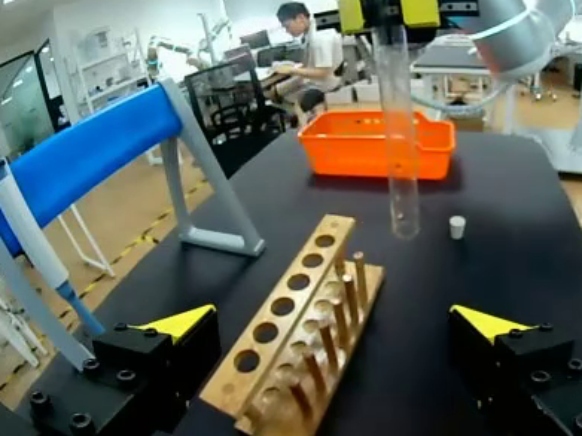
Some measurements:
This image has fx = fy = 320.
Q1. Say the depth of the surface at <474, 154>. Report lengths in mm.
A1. 581

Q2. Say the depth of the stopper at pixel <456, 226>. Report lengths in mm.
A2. 387

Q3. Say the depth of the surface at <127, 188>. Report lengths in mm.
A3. 2958

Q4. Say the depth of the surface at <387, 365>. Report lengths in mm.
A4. 279

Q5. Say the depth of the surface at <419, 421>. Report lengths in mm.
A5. 221

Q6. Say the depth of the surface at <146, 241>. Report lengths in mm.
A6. 2042

